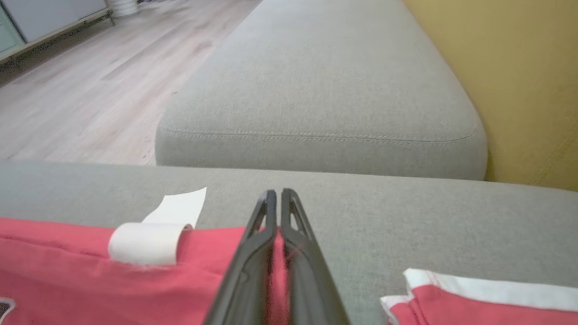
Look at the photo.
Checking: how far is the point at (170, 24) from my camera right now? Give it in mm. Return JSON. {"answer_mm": 2308}
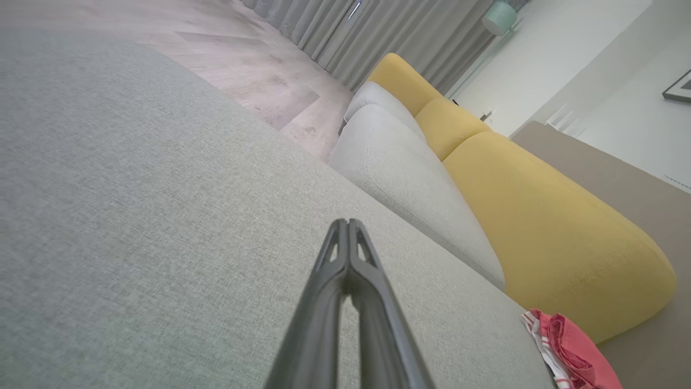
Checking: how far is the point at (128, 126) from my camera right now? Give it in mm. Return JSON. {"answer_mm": 207}
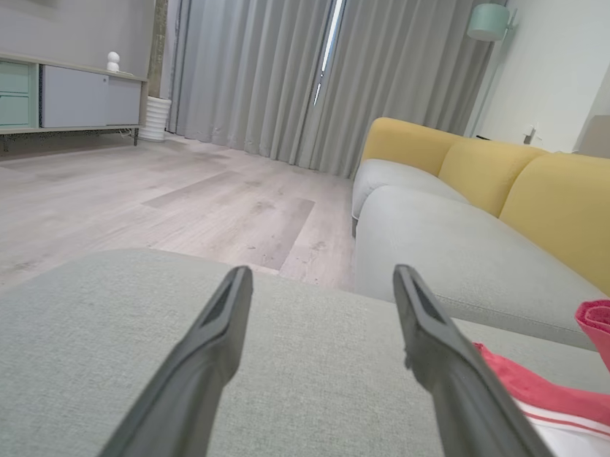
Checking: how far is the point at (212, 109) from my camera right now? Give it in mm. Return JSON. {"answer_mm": 3781}
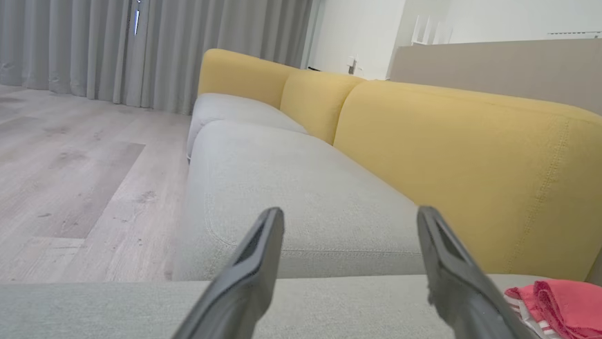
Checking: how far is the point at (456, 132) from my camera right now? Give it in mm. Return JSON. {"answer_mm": 850}
